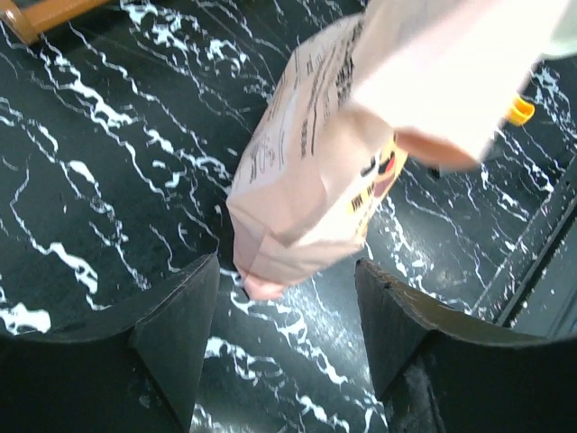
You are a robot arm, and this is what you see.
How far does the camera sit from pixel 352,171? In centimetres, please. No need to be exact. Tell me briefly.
The distance from the camera to pixel 352,171 is 15 cm.
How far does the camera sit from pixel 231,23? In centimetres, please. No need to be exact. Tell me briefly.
The distance from the camera to pixel 231,23 is 38 cm.
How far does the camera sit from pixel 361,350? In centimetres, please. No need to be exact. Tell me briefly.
The distance from the camera to pixel 361,350 is 33 cm.
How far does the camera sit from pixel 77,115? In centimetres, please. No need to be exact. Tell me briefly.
The distance from the camera to pixel 77,115 is 32 cm.
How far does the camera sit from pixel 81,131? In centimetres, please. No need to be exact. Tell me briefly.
The distance from the camera to pixel 81,131 is 31 cm.
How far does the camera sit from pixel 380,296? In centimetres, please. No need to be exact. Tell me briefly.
The distance from the camera to pixel 380,296 is 11 cm.
